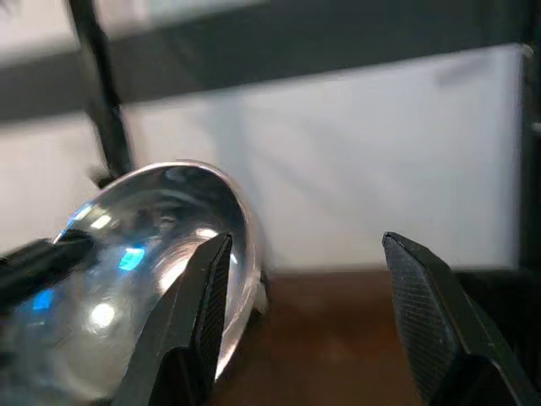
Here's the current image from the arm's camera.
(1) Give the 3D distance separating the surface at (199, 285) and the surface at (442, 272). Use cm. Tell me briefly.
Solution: About 5.9 centimetres apart.
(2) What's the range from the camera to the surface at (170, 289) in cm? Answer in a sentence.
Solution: The surface at (170, 289) sits about 8.2 centimetres away.
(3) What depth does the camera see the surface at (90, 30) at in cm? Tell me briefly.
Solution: Estimated at 68.9 centimetres.
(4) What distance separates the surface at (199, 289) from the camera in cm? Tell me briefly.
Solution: About 8.0 centimetres from the camera.
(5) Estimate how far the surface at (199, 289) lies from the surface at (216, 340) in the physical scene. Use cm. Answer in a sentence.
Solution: The distance is about 1.3 centimetres.
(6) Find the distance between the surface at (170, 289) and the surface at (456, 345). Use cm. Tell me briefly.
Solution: Approximately 6.3 centimetres.
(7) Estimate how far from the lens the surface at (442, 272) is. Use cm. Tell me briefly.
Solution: Looks like 8.3 centimetres.
